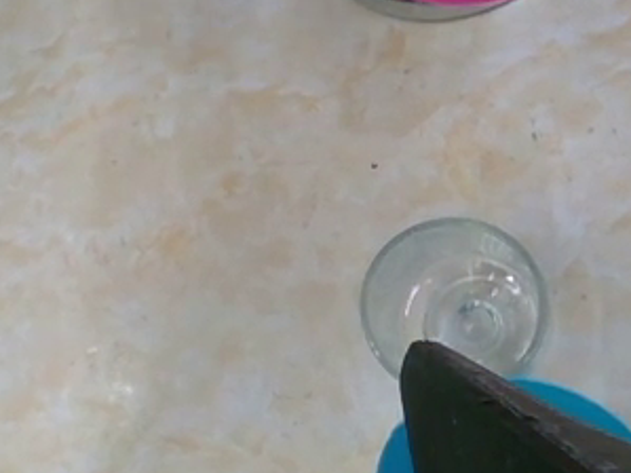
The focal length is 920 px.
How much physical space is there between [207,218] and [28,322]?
0.129 metres

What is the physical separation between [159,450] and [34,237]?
0.497ft

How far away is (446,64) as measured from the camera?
490 mm

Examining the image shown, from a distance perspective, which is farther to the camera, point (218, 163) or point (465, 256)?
point (218, 163)

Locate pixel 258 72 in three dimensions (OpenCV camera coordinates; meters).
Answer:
(-0.034, -0.092, 0.518)

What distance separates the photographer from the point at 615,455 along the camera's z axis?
0.104 m

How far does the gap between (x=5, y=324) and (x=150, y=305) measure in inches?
3.90

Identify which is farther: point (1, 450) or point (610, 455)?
point (1, 450)

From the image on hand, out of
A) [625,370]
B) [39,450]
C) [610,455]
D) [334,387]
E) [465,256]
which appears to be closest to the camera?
[610,455]

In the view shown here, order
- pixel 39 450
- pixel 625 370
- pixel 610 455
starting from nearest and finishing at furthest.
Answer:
pixel 610 455, pixel 625 370, pixel 39 450

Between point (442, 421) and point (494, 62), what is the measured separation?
0.373m

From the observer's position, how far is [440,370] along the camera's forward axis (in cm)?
13.8

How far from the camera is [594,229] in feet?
1.497

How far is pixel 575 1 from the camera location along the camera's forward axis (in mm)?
478

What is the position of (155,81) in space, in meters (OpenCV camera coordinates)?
(-0.096, -0.092, 0.535)

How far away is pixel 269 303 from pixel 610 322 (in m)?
0.165

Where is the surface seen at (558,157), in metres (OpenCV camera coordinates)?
(0.113, -0.038, 0.467)

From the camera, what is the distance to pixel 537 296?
34.7cm

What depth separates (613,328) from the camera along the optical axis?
0.446m

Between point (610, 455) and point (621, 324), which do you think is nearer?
point (610, 455)

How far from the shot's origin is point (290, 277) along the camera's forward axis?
19.34 inches

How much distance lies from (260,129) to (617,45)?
181mm

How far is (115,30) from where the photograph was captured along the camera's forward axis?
1.799 ft
